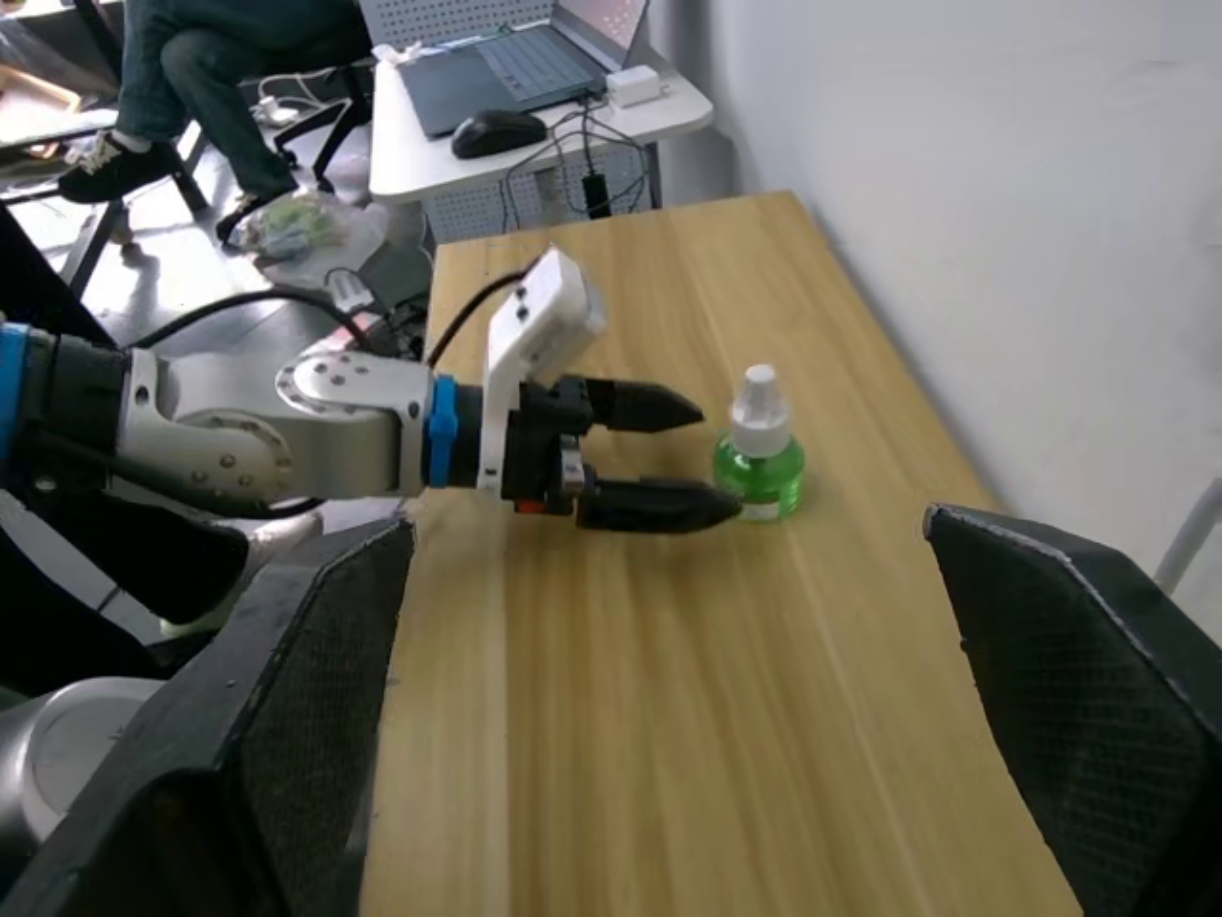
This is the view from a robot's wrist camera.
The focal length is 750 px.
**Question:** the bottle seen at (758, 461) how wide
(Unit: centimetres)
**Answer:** 4.4 cm

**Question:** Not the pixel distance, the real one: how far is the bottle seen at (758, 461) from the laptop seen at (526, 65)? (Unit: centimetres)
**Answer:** 75.7 cm

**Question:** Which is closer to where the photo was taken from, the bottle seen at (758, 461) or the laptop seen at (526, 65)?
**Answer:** the bottle

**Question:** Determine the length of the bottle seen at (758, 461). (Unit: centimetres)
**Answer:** 6.7 cm

